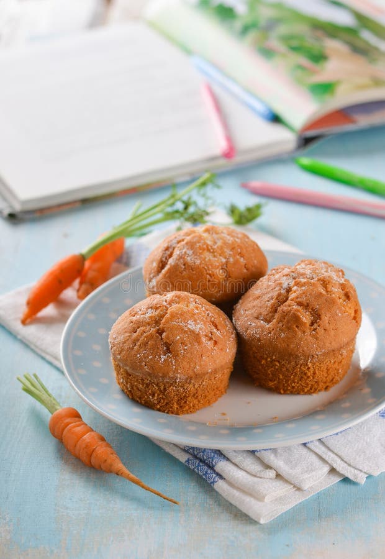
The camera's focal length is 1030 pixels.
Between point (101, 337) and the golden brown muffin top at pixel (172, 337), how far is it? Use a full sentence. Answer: The golden brown muffin top at pixel (172, 337) and point (101, 337) sit about 68 mm from each other.
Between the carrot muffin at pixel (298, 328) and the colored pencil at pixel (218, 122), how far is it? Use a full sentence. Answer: The colored pencil at pixel (218, 122) and the carrot muffin at pixel (298, 328) sit about 332 mm from each other.
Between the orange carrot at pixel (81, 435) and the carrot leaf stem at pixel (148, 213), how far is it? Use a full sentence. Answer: The carrot leaf stem at pixel (148, 213) and the orange carrot at pixel (81, 435) sit about 201 mm from each other.
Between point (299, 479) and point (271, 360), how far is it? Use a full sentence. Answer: Point (271, 360) and point (299, 479) sit about 67 mm from each other.
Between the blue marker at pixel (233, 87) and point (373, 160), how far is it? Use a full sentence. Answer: Point (373, 160) and the blue marker at pixel (233, 87) sit about 141 mm from each other.
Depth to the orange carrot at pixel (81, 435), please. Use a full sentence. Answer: From where the picture was taken, the orange carrot at pixel (81, 435) is about 548 mm away.
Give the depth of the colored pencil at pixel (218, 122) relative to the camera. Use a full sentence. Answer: The colored pencil at pixel (218, 122) is at a depth of 841 mm.
